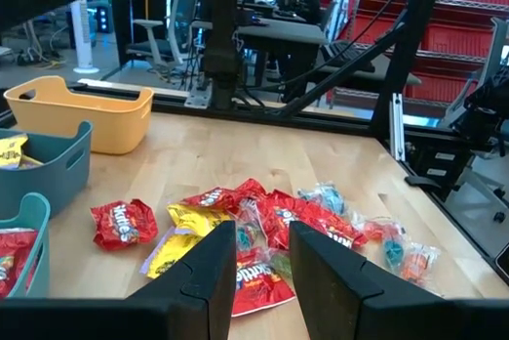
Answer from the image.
1. Sliding the red packet at column 125, row 221 straight sideways out of the frame, which way is the longer trip, right or left?
right
2. Which side should I shove the yellow bin at column 52, row 113 from, right or left, so it slides out of the frame across the closer side edge?
right
3. Which side edge of the image is the yellow bin at column 52, row 113 not close to, left or right?
right
